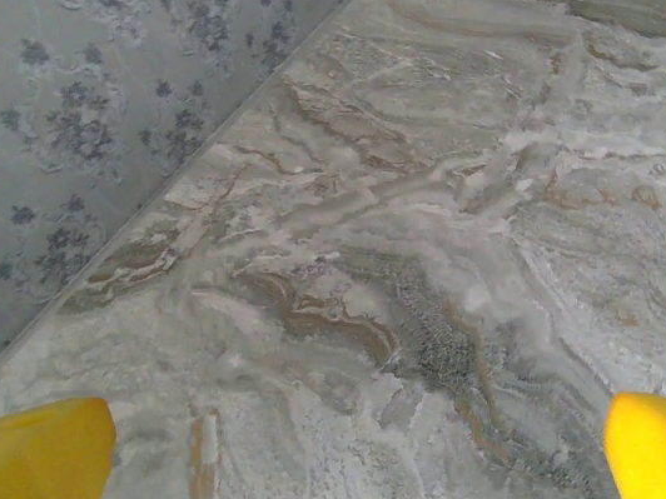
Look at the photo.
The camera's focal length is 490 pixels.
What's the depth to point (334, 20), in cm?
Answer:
~36.4 centimeters.
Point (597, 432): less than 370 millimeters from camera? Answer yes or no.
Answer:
Yes.
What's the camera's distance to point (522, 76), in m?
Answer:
~0.308 meters.
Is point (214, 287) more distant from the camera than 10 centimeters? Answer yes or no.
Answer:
Yes.
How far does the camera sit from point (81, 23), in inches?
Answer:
~10.0 inches.
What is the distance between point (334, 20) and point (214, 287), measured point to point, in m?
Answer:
~0.230 meters.
